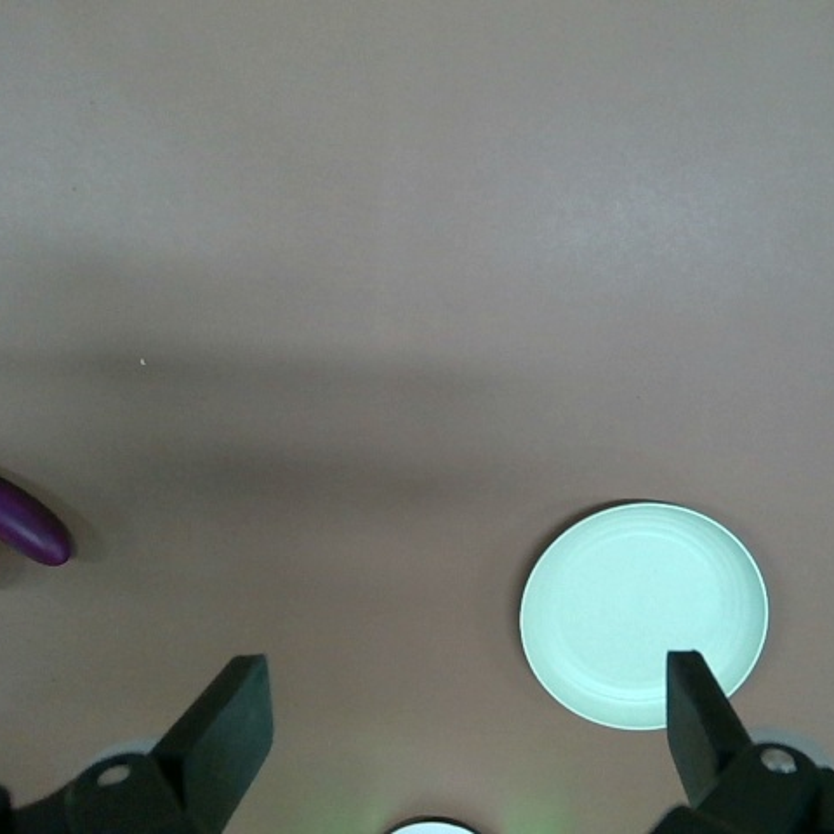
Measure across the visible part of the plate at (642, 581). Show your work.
Physical span ≈ 22.6 cm
Opposite edges: (530, 666), (753, 561)
Span in pixels = √((753 − 530)² + (666 − 561)²) = 246 px
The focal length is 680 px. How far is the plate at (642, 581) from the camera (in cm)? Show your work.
Depth = focal length × physical span / span in pixels = 680 × 22.6 / 246 = 62.5 cm
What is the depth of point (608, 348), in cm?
58.5
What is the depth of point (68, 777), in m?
0.688
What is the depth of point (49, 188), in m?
0.569
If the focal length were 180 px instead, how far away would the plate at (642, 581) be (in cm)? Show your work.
Depth = focal length × physical span / span in pixels = 180 × 22.6 / 246 = 16.5 cm
